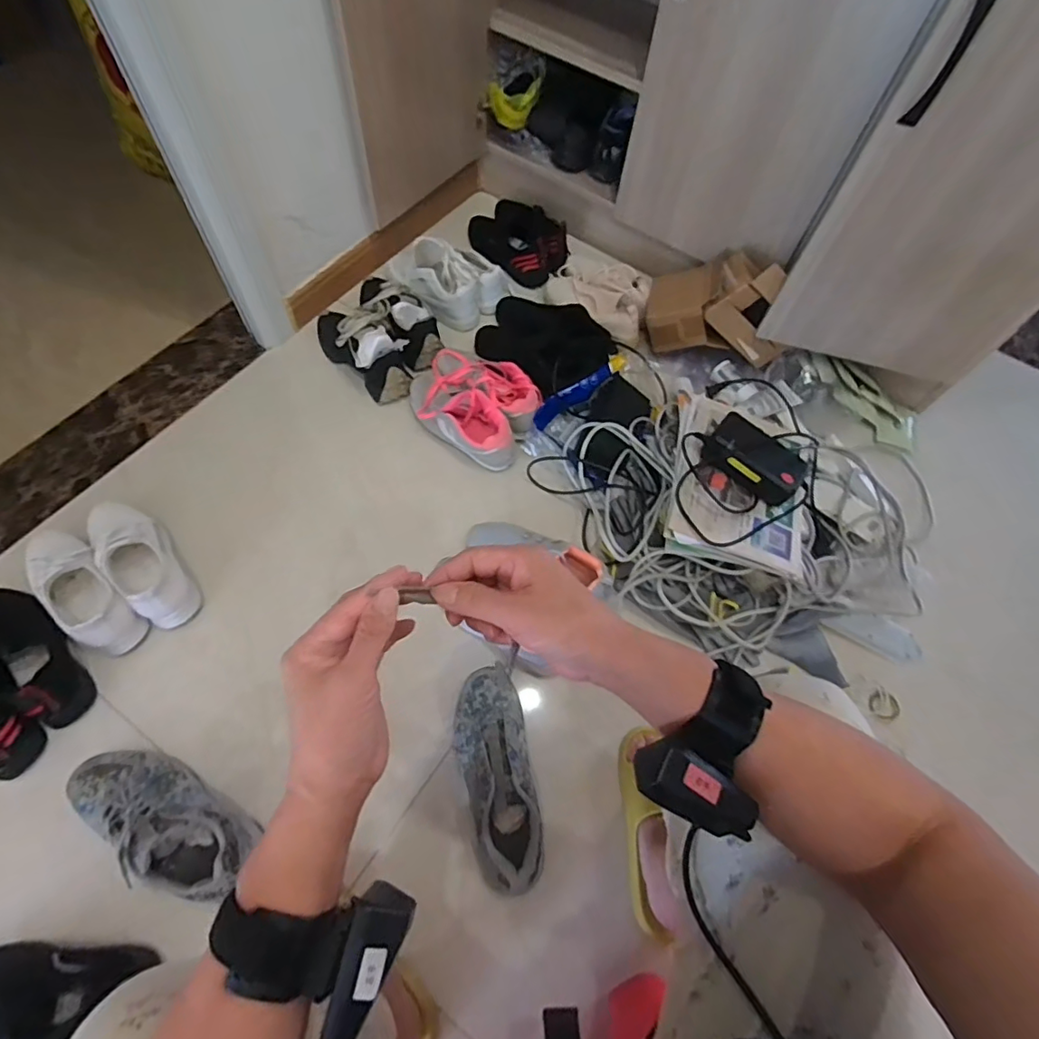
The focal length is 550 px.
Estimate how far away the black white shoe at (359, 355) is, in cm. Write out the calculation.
Edge pixels: (322, 314), (408, 392)
Actual size across the view ≈ 22.8 cm
Apparent size = √((408 − 322)² + (392 − 314)²) = 116 px
Depth = focal length × actual size ÷ apparent size = 550 × 22.8 ÷ 116 = 108.1 cm
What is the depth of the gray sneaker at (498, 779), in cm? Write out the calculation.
Edge pixels: (479, 668), (519, 895)
Actual size across the view ≈ 31.5 cm
Apparent size = √((519 − 479)² + (895 − 668)²) = 230 px
Depth = focal length × actual size ÷ apparent size = 550 × 31.5 ÷ 230 = 75.3 cm
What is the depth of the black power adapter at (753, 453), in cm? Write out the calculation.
Edge pixels: (705, 435), (794, 495)
Actual size across the view ≈ 17.1 cm
Apparent size = √((794 − 705)² + (495 − 435)²) = 107 px
Depth = focal length × actual size ÷ apparent size = 550 × 17.1 ÷ 107 = 87.9 cm
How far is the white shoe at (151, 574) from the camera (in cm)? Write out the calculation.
Edge pixels: (97, 505), (189, 621)
Actual size across the view ≈ 23.1 cm
Apparent size = √((189 − 97)² + (621 − 505)²) = 148 px
Depth = focal length × actual size ÷ apparent size = 550 × 23.1 ÷ 148 = 85.8 cm
